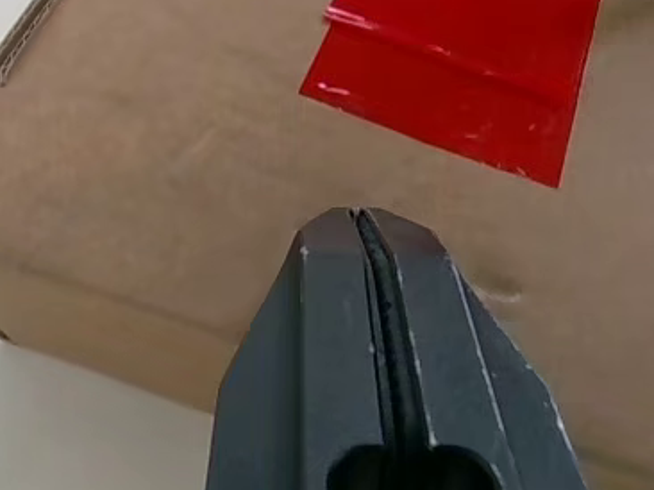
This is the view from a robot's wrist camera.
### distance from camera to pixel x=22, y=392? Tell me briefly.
Somewhere near 14.0 cm.

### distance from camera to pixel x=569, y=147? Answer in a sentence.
The depth is 10.9 cm.

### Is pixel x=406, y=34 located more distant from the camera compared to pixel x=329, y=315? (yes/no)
Yes.

